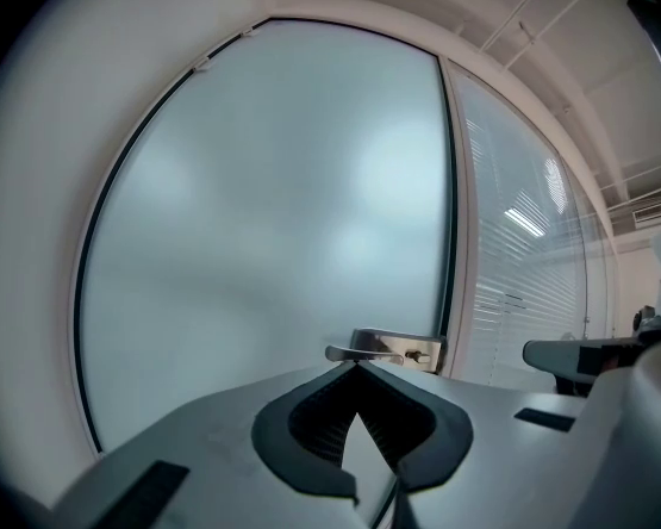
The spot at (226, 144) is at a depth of 334 mm.
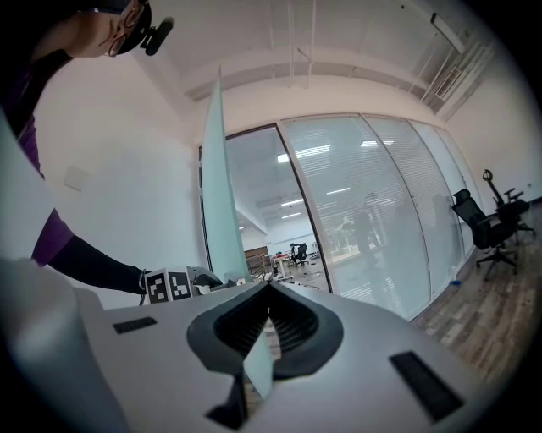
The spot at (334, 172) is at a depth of 1016 mm.
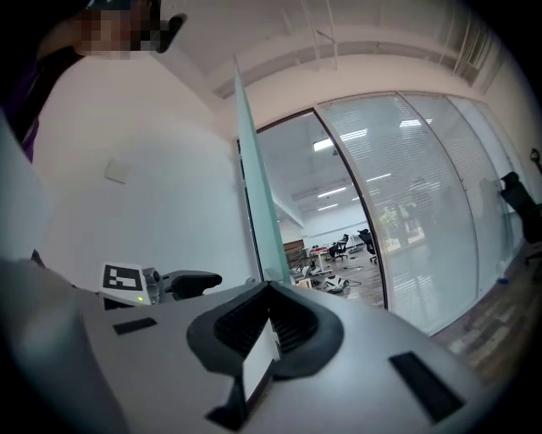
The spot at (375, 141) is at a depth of 781 mm.
